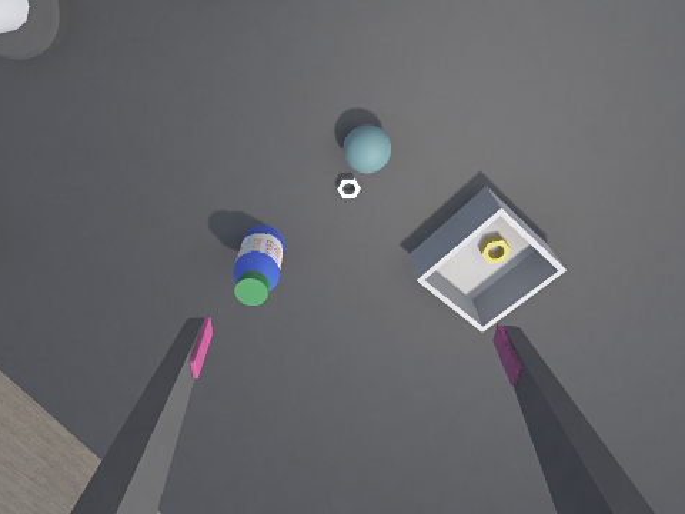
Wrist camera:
| end effector tip to the ball distance | 0.274 metres. |
| hand lateral shift for the bottle | Left: 0.077 metres. |
| approach-axis distance from fingertips to the nut near [497, 254] | 0.302 metres. |
| the nut near [348, 193] forward offset from the gripper tips along the approach axis | 0.307 metres. |
